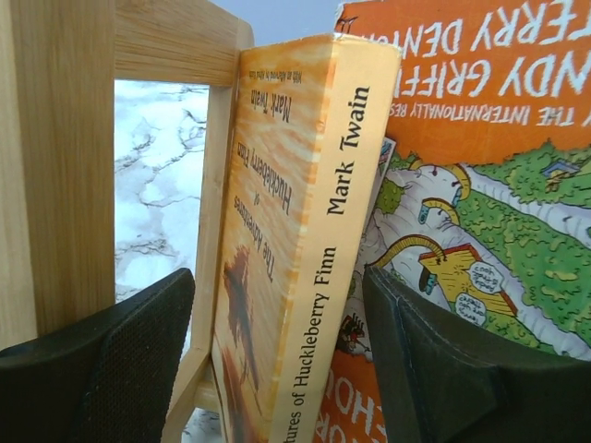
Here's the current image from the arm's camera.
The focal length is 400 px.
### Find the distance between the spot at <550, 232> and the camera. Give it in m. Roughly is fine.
The camera is 0.09 m from the spot at <550, 232>.

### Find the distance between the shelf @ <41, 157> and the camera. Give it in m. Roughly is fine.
The camera is 0.08 m from the shelf @ <41, 157>.

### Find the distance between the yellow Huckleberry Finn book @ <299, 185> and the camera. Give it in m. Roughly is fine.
The camera is 0.11 m from the yellow Huckleberry Finn book @ <299, 185>.

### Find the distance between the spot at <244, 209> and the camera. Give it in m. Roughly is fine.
The camera is 0.17 m from the spot at <244, 209>.

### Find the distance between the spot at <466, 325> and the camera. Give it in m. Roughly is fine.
The camera is 0.09 m from the spot at <466, 325>.

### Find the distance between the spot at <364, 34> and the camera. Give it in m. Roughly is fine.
The camera is 0.15 m from the spot at <364, 34>.

